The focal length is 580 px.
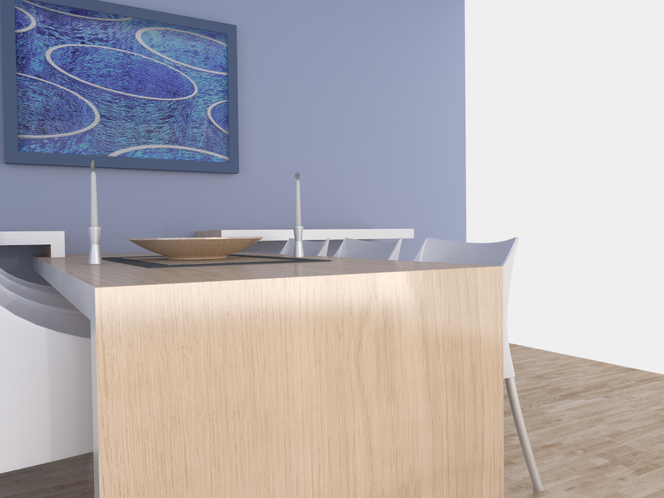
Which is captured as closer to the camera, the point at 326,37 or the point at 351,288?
the point at 351,288

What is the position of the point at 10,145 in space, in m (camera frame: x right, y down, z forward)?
(-1.63, -0.53, 2.92)

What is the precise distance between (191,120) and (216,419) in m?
2.58

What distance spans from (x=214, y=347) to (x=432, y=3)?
397cm

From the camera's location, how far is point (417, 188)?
4319 mm

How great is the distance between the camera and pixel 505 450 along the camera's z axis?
2.12 meters

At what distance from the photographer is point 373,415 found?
1315 mm

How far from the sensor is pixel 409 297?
53.6 inches

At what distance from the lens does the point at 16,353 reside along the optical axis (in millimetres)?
1094

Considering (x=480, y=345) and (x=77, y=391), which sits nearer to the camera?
(x=77, y=391)

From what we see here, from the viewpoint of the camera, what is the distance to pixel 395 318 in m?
1.34

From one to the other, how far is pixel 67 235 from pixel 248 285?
7.69ft

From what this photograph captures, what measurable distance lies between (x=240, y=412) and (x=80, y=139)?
7.99 ft

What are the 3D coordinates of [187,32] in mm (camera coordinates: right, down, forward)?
(-848, -1269, 3365)

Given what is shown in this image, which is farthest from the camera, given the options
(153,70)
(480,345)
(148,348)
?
(153,70)

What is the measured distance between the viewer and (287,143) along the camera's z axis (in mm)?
3776

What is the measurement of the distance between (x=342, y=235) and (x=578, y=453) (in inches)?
71.0

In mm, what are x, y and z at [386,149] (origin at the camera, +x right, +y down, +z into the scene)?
(393, -722, 4170)

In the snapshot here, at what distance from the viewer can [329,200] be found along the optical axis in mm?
3937

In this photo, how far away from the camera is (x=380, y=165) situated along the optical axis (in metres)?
4.15

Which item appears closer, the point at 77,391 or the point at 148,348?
the point at 148,348

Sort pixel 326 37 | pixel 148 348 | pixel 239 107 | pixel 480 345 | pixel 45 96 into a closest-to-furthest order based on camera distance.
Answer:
1. pixel 148 348
2. pixel 480 345
3. pixel 45 96
4. pixel 239 107
5. pixel 326 37

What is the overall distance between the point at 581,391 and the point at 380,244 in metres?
1.34
